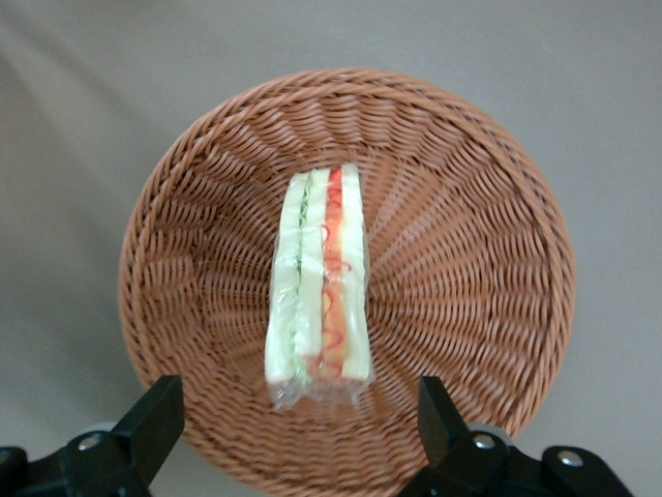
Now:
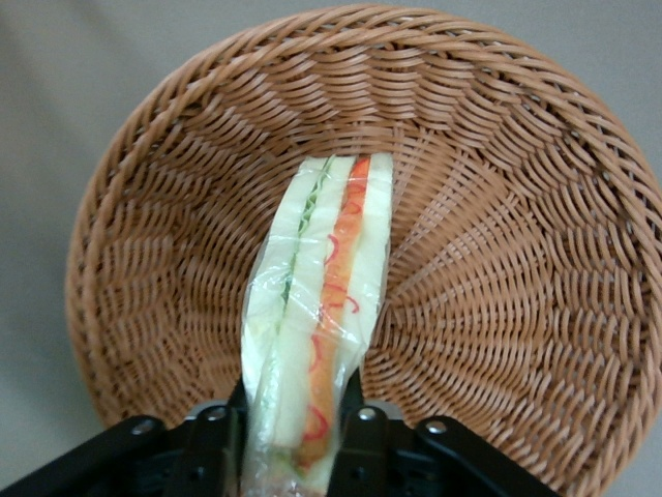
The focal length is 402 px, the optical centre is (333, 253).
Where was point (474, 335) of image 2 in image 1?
[434, 298]
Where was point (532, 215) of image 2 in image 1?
[462, 200]
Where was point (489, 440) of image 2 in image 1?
[461, 382]
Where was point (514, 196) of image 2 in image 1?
[446, 187]
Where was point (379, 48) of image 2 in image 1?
[325, 97]
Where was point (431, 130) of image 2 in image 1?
[376, 147]
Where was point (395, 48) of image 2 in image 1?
[337, 96]
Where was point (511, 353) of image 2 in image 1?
[465, 308]
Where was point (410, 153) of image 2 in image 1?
[363, 166]
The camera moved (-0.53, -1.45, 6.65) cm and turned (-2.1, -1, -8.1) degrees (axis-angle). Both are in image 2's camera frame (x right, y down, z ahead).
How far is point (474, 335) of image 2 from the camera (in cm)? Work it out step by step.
In image 1: (434, 298)
Lens distortion: small
Corrected for the turn = (434, 298) rotated by (2.1, 1, 8.1) degrees = (435, 298)
Disparity in x = 435 - 474 = -39 px
Pixels from centre = 435 - 333 = 102 px
Depth = (focal length * move right - pixels from centre * move ahead) / disparity = (402 * (-0.53) - 102 * 6.65) / (-39) = (-213.06 - 678.3) / (-39) = -891.36 / (-39) = 22.9 cm
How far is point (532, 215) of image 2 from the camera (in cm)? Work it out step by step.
In image 1: (462, 200)
Lens distortion: small
Corrected for the turn = (462, 200) rotated by (2.1, 1, 8.1) degrees = (478, 204)
Disparity in x = 478 - 532 = -54 px
Pixels from centre = 478 - 333 = 145 px
Depth = (focal length * move right - pixels from centre * move ahead) / disparity = (402 * (-0.53) - 145 * 6.65) / (-54) = (-213.06 - 964.25) / (-54) = -1177.31 / (-54) = 21.8 cm
